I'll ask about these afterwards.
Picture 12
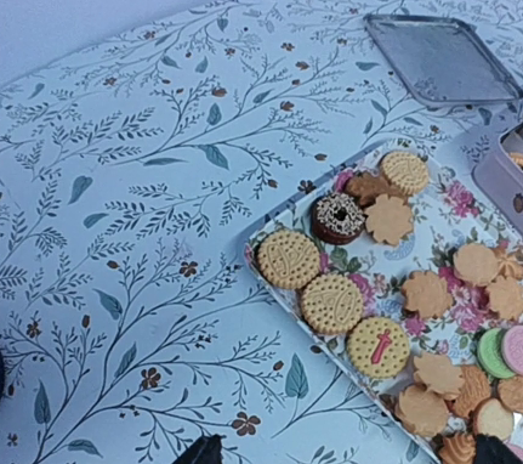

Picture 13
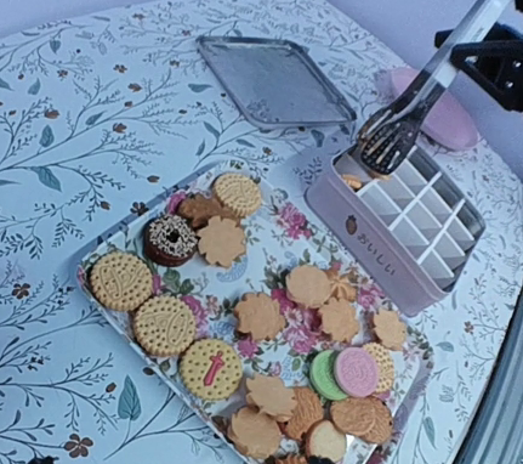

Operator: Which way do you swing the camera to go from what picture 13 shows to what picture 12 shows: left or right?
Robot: left
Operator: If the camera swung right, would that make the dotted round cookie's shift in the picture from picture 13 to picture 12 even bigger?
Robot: no
